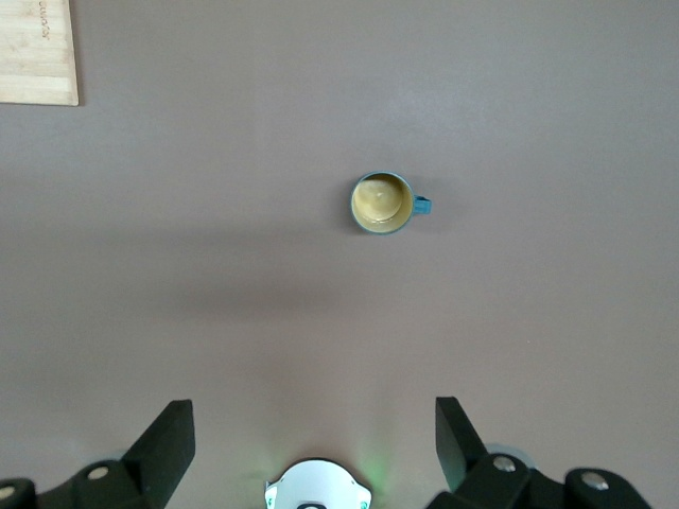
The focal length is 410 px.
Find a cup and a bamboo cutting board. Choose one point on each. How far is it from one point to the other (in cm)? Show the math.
Cup: pixel (385, 202), depth ≈ 61.2 cm
Bamboo cutting board: pixel (36, 36), depth ≈ 57.8 cm
Gap in the image plane ≈ 54.9 cm
Depth gap = 61.2 - 57.8 = 3.4 cm
Distance = √(gap in the image plane² + depth gap²) = √(54.9² + 3.4²) = 55.0 cm
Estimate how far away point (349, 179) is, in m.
0.61
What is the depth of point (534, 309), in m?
0.64
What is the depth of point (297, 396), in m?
0.69
